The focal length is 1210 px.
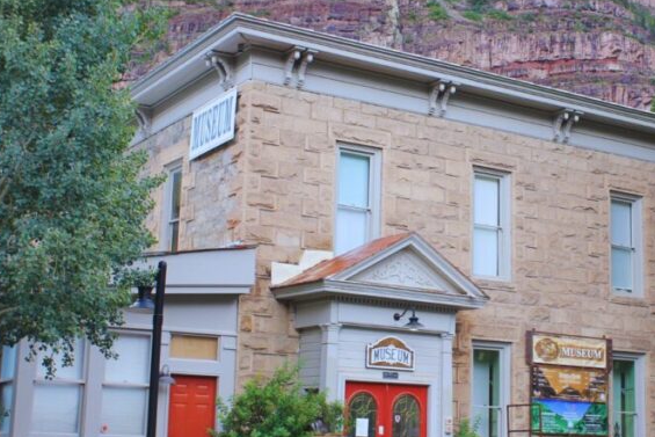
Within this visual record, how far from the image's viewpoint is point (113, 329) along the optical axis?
59.5 feet

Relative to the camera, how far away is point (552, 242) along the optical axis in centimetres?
2262

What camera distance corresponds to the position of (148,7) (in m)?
17.3

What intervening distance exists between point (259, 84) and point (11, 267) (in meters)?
7.16

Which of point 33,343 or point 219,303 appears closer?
point 33,343

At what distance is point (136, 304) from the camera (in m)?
18.3

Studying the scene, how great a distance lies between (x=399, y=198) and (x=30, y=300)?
846 centimetres

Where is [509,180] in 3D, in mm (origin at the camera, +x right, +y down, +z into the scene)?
(3406, -713, 22409)

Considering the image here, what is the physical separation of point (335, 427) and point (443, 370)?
309cm

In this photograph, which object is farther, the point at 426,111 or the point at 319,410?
the point at 426,111

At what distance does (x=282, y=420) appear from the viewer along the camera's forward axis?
17129mm

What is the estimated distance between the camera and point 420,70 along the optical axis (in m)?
21.0

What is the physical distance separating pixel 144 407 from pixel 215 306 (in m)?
1.90

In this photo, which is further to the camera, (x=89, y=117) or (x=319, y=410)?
(x=319, y=410)

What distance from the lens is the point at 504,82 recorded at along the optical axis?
2200cm

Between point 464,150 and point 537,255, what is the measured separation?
2.45 m

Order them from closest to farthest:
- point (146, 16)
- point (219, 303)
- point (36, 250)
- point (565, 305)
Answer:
point (36, 250)
point (146, 16)
point (219, 303)
point (565, 305)

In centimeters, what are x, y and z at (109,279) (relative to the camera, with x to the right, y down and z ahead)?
(-265, 75, 1507)

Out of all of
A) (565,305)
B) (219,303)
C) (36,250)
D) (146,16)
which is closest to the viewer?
(36,250)

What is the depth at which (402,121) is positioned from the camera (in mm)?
21223

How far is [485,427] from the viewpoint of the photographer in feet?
70.5

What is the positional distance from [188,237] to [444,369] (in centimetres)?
505

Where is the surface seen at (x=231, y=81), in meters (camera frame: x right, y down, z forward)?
(-1.61, -2.29, 20.33)
